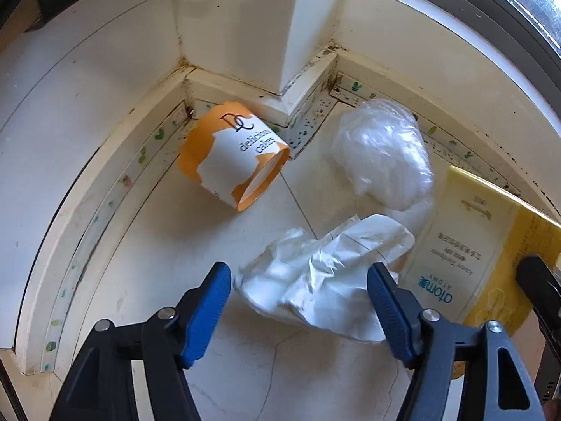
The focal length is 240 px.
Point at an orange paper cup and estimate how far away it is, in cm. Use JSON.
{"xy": [235, 161], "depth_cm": 11.3}
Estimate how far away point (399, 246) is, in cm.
11.4
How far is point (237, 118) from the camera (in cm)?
11.9
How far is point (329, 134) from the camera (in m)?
0.189
